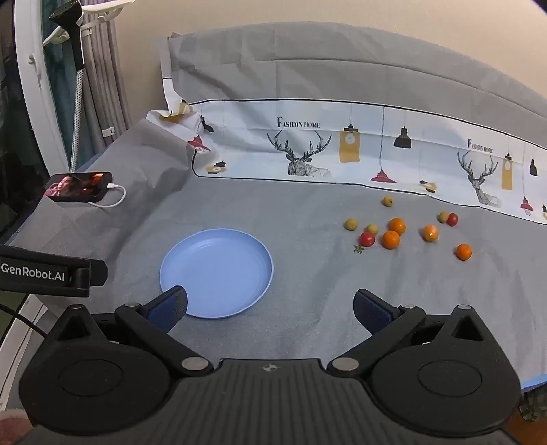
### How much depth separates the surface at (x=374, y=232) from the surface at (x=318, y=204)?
8.6 centimetres

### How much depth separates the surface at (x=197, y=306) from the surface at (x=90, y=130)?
37.8 centimetres

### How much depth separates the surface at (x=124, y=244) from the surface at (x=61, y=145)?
36.3 centimetres

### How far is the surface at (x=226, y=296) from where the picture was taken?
40.9 centimetres

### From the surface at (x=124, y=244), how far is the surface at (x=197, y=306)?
20.1 centimetres

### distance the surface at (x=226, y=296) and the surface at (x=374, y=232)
32.6 centimetres

